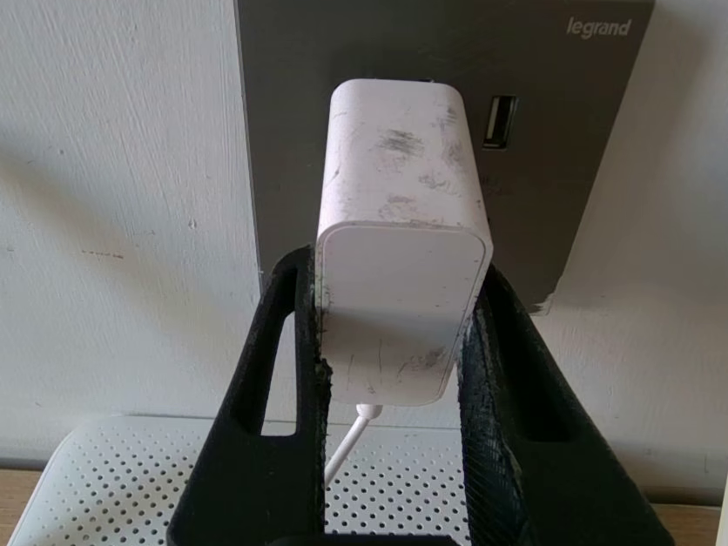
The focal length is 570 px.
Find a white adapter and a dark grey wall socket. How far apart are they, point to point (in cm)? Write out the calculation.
White adapter: pixel (401, 244), depth ~ 9.8 cm
Dark grey wall socket: pixel (533, 50), depth ~ 12.1 cm
Difference in the image plane ~ 5.2 cm
Depth difference = 12.1 - 9.8 = 2.3 cm
Straight-line distance = sqrt(difference in the image plane**2 + depth difference**2) = sqrt(5.2**2 + 2.3**2) = 5.7 cm
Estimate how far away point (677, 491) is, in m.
0.217
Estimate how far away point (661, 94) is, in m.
0.129
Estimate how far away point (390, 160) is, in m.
0.106
